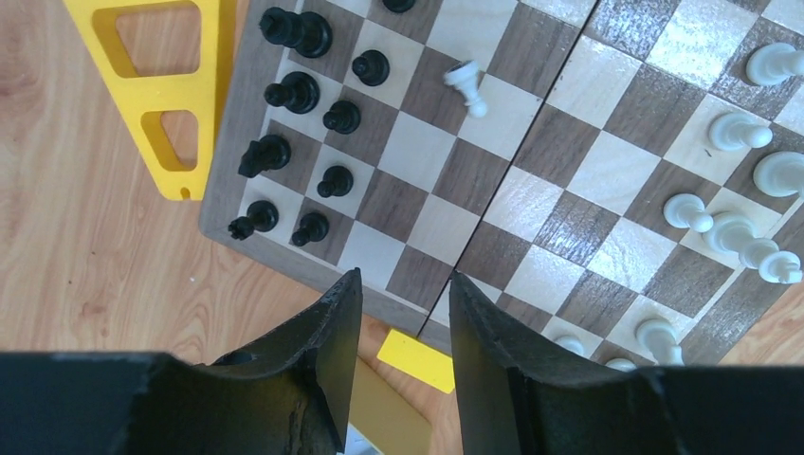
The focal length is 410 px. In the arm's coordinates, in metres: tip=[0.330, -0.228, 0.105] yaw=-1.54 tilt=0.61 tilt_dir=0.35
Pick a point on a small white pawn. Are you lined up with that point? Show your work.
Small white pawn: at (735, 132)
Spot straight below the gripper: (433, 227)
Offset right in the image ≈ 0.123 m
Offset up in the image ≈ 0.052 m
Image right, in the arm's axes = (cos(yaw), sin(yaw)) = (cos(-1.54), sin(-1.54)) = (0.031, -1.000)
Image up, in the arm's axes = (-sin(yaw), cos(yaw)) = (1.000, 0.031)
Move = offset right × image right + offset up × image up = 0.123 × (0.031, -1.000) + 0.052 × (1.000, 0.031) = (0.056, -0.121) m
Goal = tip + move = (0.330, -0.228) + (0.056, -0.121) = (0.386, -0.349) m
Length of the move = √(0.056² + (-0.121)²) = 0.133 m
Lined up (within 0.02 m)? 0.133 ≥ 0.02, so no
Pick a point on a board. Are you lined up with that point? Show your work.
Board: at (515, 196)
Spot straight below the gripper: (433, 227)
Offset right in the image ≈ 0.039 m
Offset up in the image ≈ 0.018 m
Image right, in the arm's axes = (cos(yaw), sin(yaw)) = (cos(-1.54), sin(-1.54)) = (0.031, -1.000)
Image up, in the arm's axes = (-sin(yaw), cos(yaw)) = (1.000, 0.031)
Move = offset right × image right + offset up × image up = 0.039 × (0.031, -1.000) + 0.018 × (1.000, 0.031) = (0.019, -0.038) m
Goal = tip + move = (0.330, -0.228) + (0.019, -0.038) = (0.349, -0.266) m
Length of the move = √(0.019² + (-0.038)²) = 0.042 m
Lined up (within 0.02 m)? 0.042 ≥ 0.02, so no
